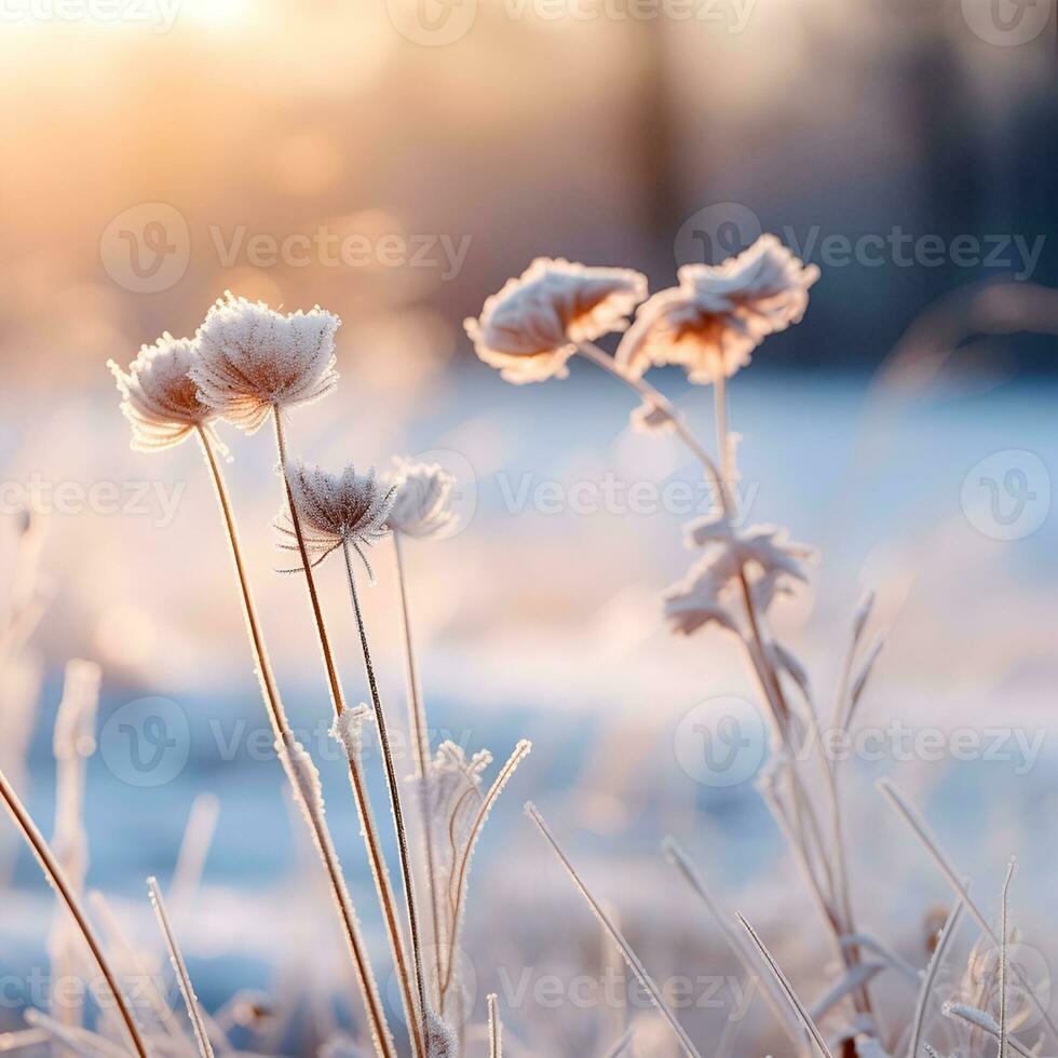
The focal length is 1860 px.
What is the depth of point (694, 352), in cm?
51.2
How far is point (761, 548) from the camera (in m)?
0.478
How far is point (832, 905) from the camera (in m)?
0.484
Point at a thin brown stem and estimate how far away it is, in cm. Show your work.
Pixel: (394, 791)
Edge pixels: (347, 541), (424, 1033)
Apparent size = sqrt((424 - 347)**2 + (1033 - 541)**2) = 498 px
Actual size ~ 10.0 cm
Distance = focal length * actual size / apparent size = 1860 * 10.0 / 498 = 37.3 cm
